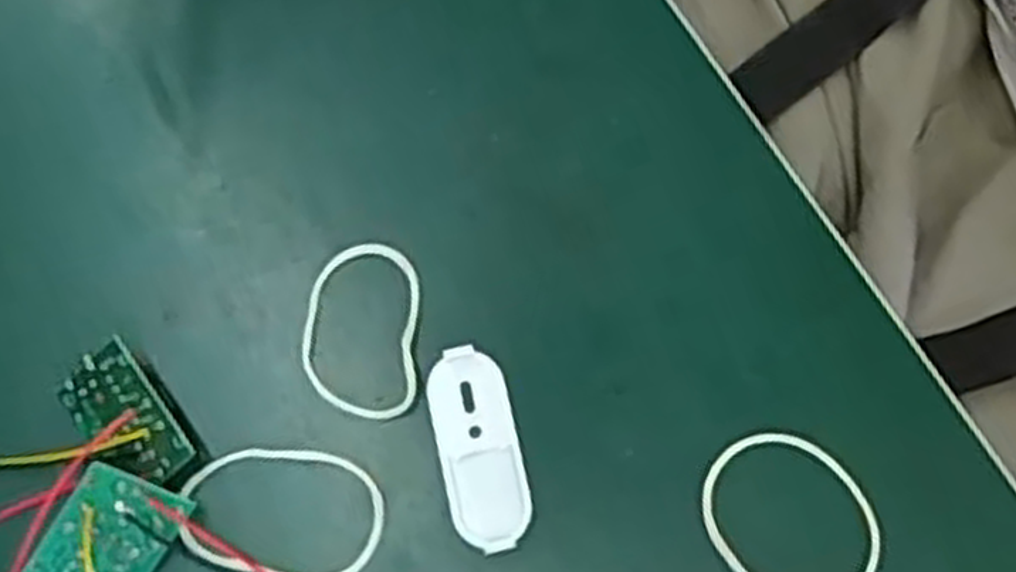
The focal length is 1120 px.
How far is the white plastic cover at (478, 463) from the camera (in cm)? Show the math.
Edge pixels: (457, 347), (500, 554)
True span ≈ 5.3 cm
Apparent span = √((500 − 457)² + (554 − 347)²) = 211 px
Depth = focal length × true span / apparent span = 1120 × 5.3 / 211 = 28.1 cm
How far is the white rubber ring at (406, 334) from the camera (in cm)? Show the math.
Edge pixels: (362, 242), (359, 421)
True span ≈ 4.6 cm
Apparent span = √((362 − 359)² + (421 − 242)²) = 179 px
Depth = focal length × true span / apparent span = 1120 × 4.6 / 179 = 28.8 cm
